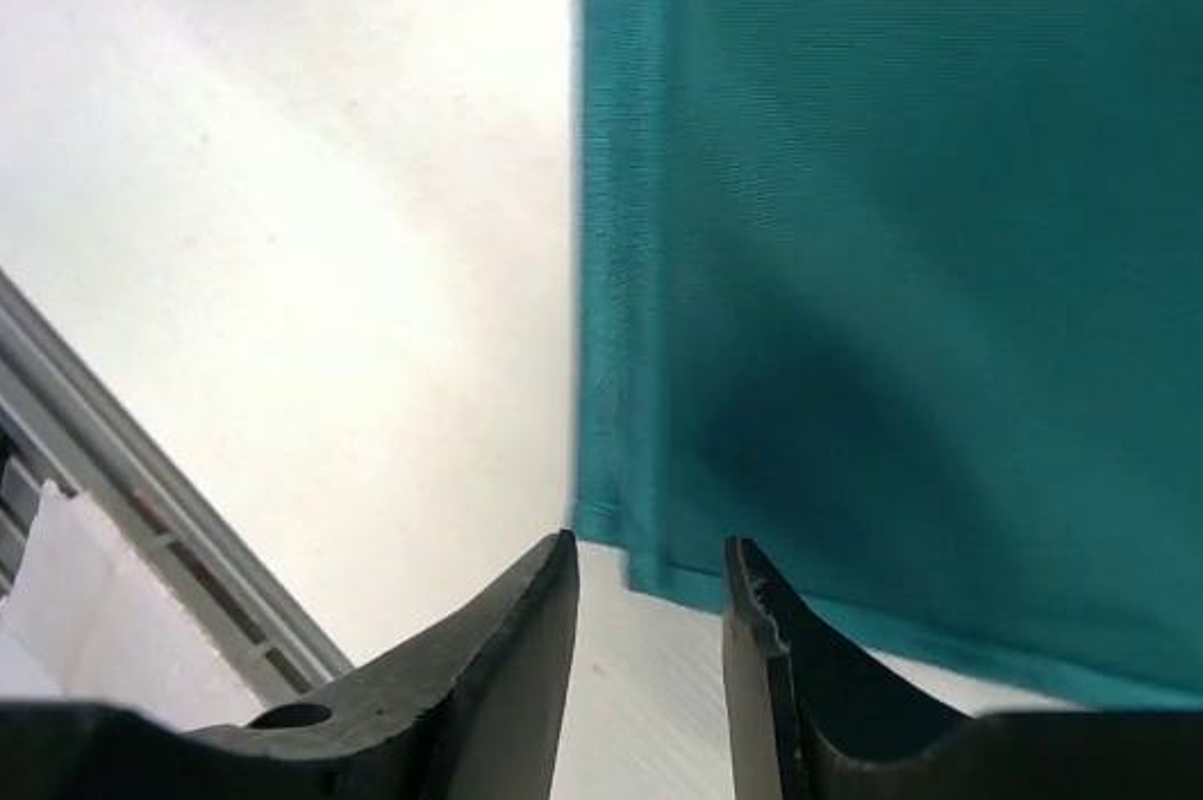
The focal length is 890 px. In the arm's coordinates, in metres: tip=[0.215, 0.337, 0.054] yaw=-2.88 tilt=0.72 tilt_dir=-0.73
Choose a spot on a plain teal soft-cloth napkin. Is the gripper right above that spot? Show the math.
Plain teal soft-cloth napkin: pixel (999, 210)
Going straight down, the gripper lands at: (736, 493)
Offset right in the image ≈ 0.045 m
Offset up in the image ≈ 0.057 m
Image right, in the arm's axes = (cos(yaw), sin(yaw)) = (cos(-2.88), sin(-2.88)) = (-0.966, -0.259)
Image up, in the arm's axes = (-sin(yaw), cos(yaw)) = (0.259, -0.966)
Move = offset right × image right + offset up × image up = 0.045 × (-0.966, -0.259) + 0.057 × (0.259, -0.966) = (-0.029, -0.067) m
Goal = tip + move = (0.215, 0.337) + (-0.029, -0.067) = (0.186, 0.270) m
Length of the move = √((-0.029)² + (-0.067)²) = 0.073 m
Lined up (within 0.02 m)? 0.073 ≥ 0.02, so no
